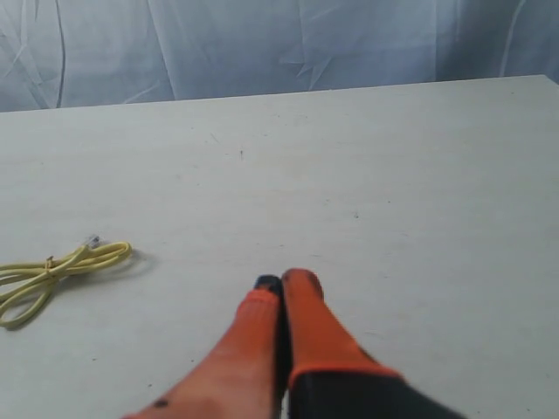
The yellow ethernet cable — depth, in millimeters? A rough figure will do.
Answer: 357 mm
